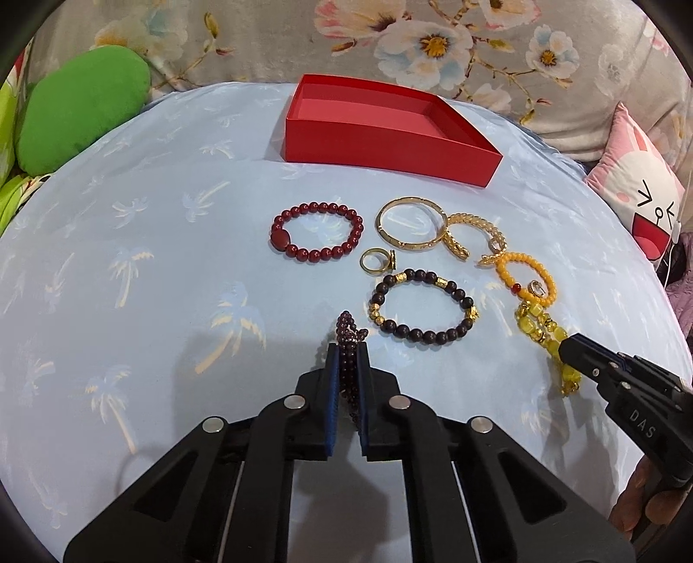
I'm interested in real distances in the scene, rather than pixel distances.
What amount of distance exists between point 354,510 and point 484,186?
0.33m

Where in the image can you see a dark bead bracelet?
(422, 307)

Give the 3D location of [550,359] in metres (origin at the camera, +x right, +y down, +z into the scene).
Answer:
(0.152, 0.058, 0.150)

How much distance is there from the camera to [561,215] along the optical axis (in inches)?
11.81

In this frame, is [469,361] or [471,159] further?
[471,159]

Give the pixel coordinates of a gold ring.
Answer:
(375, 259)

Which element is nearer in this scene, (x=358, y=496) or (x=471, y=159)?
(x=358, y=496)

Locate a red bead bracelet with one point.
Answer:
(318, 231)

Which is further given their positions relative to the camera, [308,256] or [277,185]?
[277,185]

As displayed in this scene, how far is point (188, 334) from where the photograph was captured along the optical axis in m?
0.13

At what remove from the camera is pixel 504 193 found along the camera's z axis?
0.28 m

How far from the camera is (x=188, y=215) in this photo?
179mm

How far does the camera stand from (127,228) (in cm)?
16.3

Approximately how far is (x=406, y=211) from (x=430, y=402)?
15.3 centimetres

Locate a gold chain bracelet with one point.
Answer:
(474, 236)

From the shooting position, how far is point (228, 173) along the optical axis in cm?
21.5

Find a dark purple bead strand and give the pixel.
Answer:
[347,333]

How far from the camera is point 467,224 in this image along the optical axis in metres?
0.22

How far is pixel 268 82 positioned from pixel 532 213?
579 millimetres

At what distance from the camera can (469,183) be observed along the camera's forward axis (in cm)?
27.0

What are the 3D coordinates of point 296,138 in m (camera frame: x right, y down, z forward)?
(-0.047, -0.132, 0.220)

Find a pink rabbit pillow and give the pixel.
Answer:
(640,195)

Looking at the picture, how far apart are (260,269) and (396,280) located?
86mm
